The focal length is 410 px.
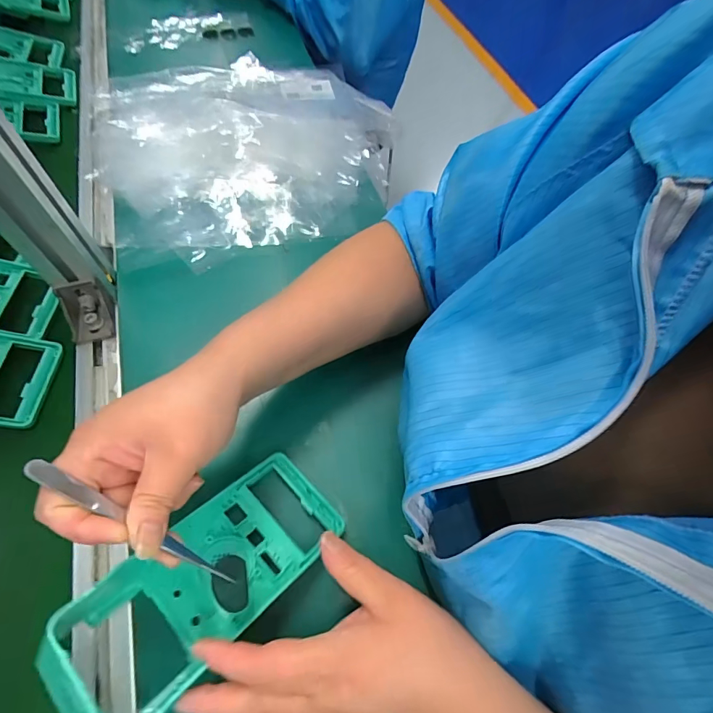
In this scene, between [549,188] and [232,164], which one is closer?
[549,188]

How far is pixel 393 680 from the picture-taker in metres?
0.216

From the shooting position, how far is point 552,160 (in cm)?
22.5

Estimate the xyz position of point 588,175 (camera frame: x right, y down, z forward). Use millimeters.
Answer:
(122, -95, 216)

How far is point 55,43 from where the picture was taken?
2.098 feet

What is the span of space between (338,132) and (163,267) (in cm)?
27.3

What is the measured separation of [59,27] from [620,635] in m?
1.053

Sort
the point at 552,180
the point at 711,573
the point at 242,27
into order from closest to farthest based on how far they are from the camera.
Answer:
the point at 711,573 → the point at 552,180 → the point at 242,27

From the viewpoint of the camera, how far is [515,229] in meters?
0.246

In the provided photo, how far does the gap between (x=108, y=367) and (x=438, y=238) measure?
0.310 m

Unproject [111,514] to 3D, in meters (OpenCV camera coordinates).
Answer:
(-0.126, 0.081, 0.213)

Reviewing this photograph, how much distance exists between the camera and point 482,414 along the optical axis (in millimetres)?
206

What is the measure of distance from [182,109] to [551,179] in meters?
0.493

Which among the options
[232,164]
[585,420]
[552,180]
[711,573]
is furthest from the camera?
[232,164]

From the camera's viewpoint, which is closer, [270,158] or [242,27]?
[270,158]

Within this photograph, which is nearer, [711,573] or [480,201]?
[711,573]

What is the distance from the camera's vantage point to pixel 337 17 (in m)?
0.679

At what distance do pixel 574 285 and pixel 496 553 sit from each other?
134 mm

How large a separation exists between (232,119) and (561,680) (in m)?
0.598

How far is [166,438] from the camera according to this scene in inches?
8.59

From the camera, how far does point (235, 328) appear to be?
0.895 feet

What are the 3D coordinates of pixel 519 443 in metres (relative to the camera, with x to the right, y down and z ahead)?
(0.075, 0.040, 0.188)

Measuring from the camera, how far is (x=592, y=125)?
0.678ft
